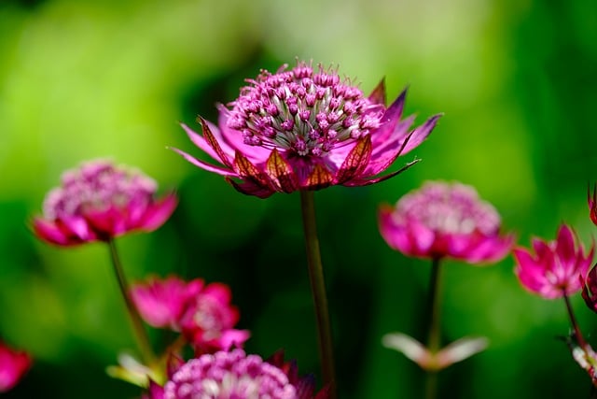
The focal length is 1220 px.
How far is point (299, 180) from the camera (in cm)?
13.8
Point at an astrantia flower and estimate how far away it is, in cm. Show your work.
Pixel: (306, 133)
Endpoints: (175, 149), (435, 123)
Size in the image = √((435 − 175)² + (149 − 123)²) = 261 px
Actual size ≈ 3.1 cm
Depth = focal length × actual size / size in the image = 1220 × 3.1 / 261 = 14.5 cm
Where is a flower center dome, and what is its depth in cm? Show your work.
Pixel: (303, 110)
Endpoints: (230, 110), (381, 112)
Size in the image = √((381 − 230)² + (112 − 110)²) = 151 px
Actual size ≈ 1.8 cm
Depth = focal length × actual size / size in the image = 1220 × 1.8 / 151 = 14.5 cm
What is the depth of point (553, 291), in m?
0.140
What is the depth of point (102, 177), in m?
0.173
